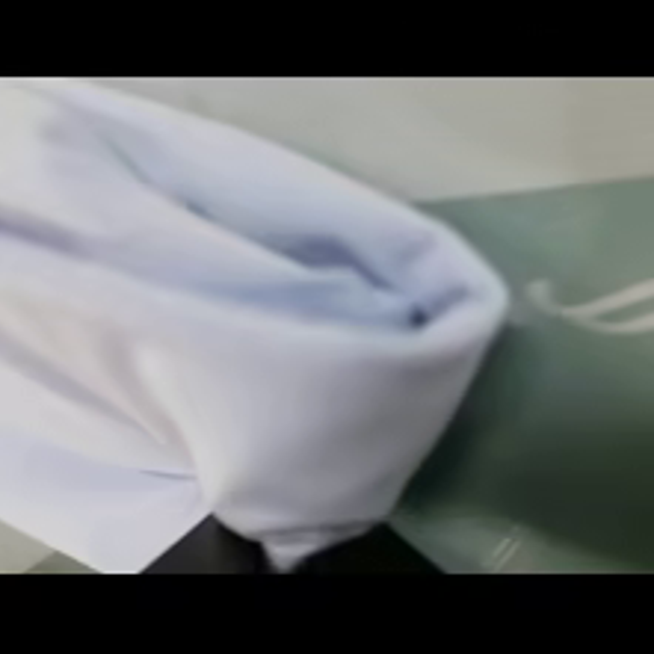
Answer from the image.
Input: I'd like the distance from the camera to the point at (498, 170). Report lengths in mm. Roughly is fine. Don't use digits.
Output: One hundred eleven millimetres
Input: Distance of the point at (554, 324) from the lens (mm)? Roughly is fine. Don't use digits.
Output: One hundred sixteen millimetres
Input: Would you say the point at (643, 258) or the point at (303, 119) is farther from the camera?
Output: The point at (303, 119)
